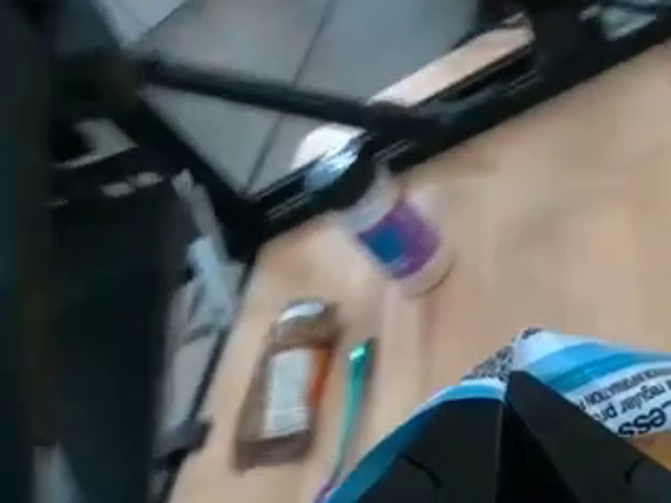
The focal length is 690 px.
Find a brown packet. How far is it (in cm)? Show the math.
Pixel: (277, 416)
Edges: (265, 464), (308, 299)
Span in pixels = √((308 - 265)² + (464 - 299)²) = 171 px
True span ≈ 12.4 cm
Depth = focal length × true span / span in pixels = 690 × 12.4 / 171 = 50.0 cm
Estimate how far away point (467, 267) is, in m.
0.486
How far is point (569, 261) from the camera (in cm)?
43.0
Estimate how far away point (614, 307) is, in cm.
38.3
